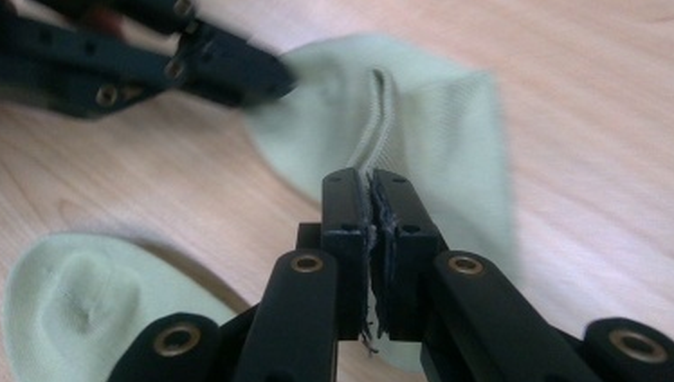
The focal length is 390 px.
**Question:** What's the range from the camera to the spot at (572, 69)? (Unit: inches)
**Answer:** Looks like 6.7 inches.

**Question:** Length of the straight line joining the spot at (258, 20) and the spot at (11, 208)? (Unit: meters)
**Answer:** Straight line: 0.137 meters.

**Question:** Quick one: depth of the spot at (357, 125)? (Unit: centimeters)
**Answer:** Somewhere near 14.7 centimeters.

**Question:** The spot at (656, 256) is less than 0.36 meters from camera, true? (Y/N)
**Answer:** Y

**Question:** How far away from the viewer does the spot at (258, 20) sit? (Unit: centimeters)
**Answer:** About 18.2 centimeters from the camera.

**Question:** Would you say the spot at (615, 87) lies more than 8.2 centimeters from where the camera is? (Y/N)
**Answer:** Y

